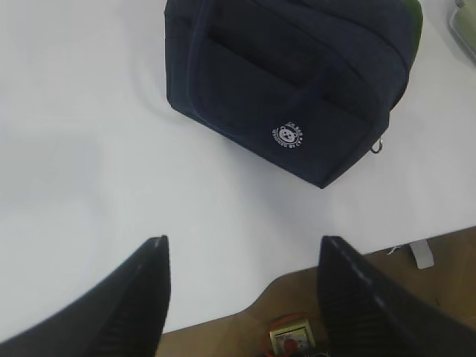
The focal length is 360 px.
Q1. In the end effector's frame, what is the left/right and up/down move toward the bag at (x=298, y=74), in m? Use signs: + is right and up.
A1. 0.050, 0.035

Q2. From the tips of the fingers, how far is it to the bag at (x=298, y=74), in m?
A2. 0.244

